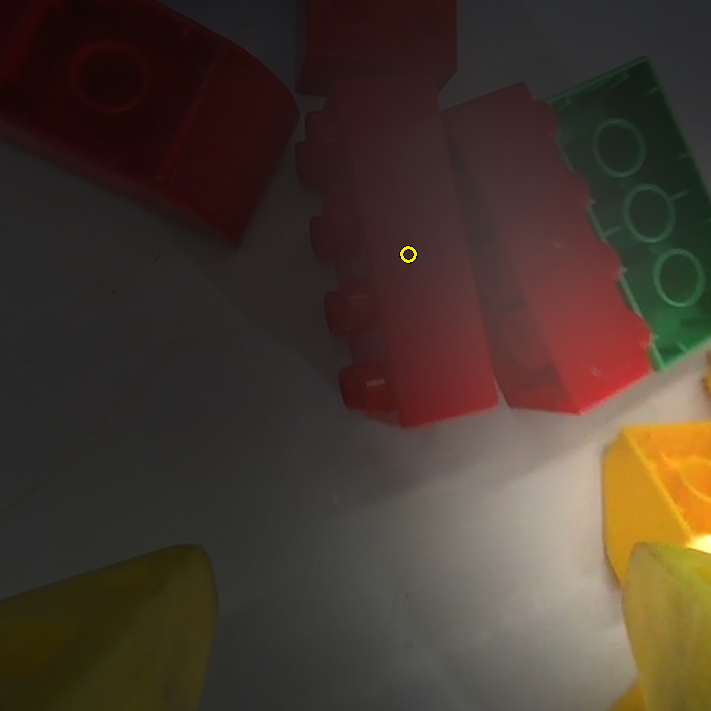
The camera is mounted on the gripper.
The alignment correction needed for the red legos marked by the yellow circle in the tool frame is 0.1 in to the left and 1.4 in up.
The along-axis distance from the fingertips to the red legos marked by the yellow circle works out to 1.6 in.
